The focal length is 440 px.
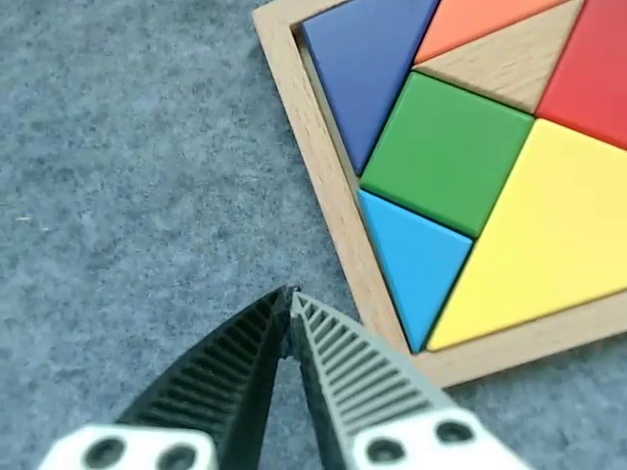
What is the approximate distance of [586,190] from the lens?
112mm

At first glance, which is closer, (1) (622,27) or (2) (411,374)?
(2) (411,374)

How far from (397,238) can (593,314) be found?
5.2 cm

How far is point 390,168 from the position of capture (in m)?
0.120

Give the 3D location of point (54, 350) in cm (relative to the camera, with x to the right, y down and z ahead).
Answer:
(-8.5, 3.7, 14.5)

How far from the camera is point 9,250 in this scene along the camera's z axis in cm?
14.9

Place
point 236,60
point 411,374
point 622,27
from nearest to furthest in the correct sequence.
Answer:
1. point 411,374
2. point 622,27
3. point 236,60

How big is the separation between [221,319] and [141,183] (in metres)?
0.051

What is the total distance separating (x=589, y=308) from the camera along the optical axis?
4.38 inches

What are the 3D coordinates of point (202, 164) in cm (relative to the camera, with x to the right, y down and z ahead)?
(-3.5, -2.3, 14.0)

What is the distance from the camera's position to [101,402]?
141 mm

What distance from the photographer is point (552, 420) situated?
4.71 inches

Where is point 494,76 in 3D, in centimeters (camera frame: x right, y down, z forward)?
(4.7, -4.2, 11.7)

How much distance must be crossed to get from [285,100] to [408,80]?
35mm

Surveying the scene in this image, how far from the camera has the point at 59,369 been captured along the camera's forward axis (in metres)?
0.144

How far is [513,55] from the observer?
116 millimetres

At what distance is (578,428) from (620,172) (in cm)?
6.8

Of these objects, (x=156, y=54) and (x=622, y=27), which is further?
(x=156, y=54)

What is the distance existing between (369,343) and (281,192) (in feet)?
0.188

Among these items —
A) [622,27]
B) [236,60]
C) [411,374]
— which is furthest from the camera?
[236,60]

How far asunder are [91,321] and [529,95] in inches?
5.72

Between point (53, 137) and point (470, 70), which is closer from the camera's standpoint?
point (470, 70)

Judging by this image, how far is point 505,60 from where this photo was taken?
0.382 ft
